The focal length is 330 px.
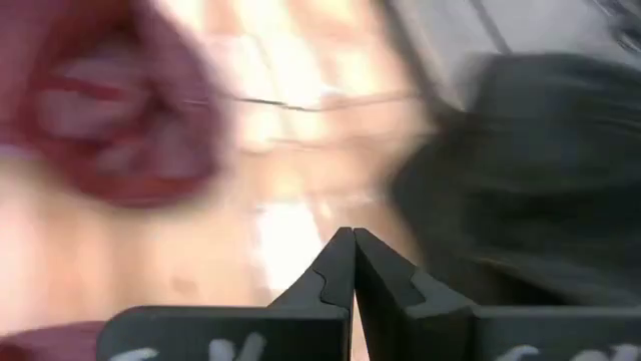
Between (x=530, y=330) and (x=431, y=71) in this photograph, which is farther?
(x=431, y=71)

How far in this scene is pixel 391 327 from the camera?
6.5 cm

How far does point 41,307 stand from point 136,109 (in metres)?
0.173

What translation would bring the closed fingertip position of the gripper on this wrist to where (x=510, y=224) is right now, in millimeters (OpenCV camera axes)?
(124, 11, 122)

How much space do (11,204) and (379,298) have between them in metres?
0.320

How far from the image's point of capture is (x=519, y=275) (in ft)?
0.658

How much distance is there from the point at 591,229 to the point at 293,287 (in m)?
0.222

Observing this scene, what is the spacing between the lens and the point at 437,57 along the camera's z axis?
15.63 inches

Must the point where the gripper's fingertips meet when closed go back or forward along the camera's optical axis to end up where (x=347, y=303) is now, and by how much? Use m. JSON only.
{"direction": "back", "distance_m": 0.050}

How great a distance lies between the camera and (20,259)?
0.246m

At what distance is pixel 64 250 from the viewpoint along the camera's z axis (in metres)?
0.255

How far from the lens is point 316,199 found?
1.046 feet

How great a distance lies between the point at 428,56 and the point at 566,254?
0.932ft

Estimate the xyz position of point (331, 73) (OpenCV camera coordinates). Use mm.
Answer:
(11, -127, 378)

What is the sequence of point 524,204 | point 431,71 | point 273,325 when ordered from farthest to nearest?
point 431,71, point 524,204, point 273,325

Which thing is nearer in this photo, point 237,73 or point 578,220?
point 578,220

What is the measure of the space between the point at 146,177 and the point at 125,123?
57 millimetres

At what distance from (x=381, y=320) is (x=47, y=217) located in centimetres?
30.1

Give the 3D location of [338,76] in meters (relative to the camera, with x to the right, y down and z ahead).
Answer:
(0.019, -0.124, 0.379)

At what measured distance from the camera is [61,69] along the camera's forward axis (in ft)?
0.978

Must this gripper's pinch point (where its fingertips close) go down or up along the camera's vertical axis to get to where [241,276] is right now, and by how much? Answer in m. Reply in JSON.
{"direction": "down", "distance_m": 0.062}

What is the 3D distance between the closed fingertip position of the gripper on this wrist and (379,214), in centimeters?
22.5

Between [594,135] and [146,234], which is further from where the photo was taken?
[146,234]

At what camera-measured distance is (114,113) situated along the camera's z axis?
11.46 inches

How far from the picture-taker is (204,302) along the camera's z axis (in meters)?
0.265

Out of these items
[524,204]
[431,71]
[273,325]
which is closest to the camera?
[273,325]

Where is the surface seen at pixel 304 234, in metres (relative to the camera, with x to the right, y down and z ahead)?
(-0.016, 0.048, 0.304)
